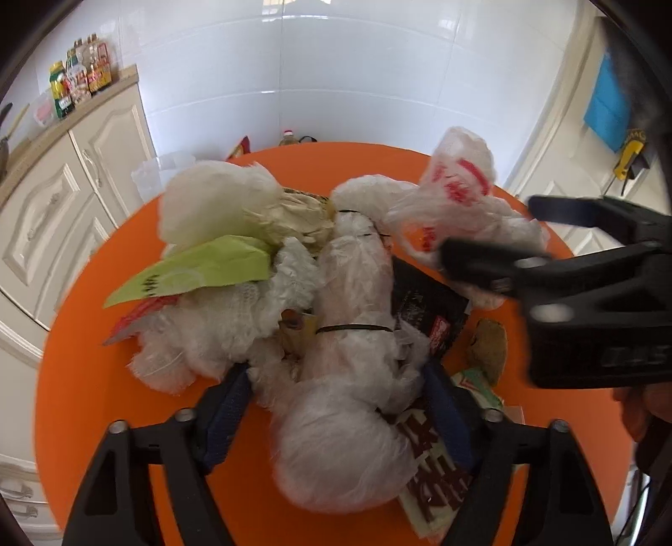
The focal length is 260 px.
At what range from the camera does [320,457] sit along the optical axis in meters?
0.087

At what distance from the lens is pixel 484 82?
2.270ft

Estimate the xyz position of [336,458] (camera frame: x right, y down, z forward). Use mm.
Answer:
(1, 72, 86)

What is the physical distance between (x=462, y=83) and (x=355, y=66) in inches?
17.06

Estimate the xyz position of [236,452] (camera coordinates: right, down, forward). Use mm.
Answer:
(-62, 111, 131)

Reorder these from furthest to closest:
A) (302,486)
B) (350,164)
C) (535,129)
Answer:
(535,129) → (350,164) → (302,486)

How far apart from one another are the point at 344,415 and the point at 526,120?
53.81 inches

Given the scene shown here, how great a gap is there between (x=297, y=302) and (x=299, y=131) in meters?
1.115

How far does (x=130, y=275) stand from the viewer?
18.0 cm

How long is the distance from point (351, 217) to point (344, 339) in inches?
2.74

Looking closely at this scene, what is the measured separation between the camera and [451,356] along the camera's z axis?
0.166m

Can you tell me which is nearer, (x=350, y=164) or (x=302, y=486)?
(x=302, y=486)

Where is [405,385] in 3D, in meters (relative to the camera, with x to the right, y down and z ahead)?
(0.034, 0.051, 0.114)

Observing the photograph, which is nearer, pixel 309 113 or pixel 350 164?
pixel 350 164

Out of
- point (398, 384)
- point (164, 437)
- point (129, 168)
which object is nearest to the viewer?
point (164, 437)

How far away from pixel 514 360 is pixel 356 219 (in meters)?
0.171

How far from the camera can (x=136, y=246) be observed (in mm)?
195

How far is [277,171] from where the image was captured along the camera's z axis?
250 millimetres

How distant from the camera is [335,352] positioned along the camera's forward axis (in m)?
0.115

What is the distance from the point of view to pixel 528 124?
2.620 feet

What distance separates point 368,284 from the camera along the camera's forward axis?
12.9 centimetres

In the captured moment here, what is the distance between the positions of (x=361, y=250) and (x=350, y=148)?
199 mm
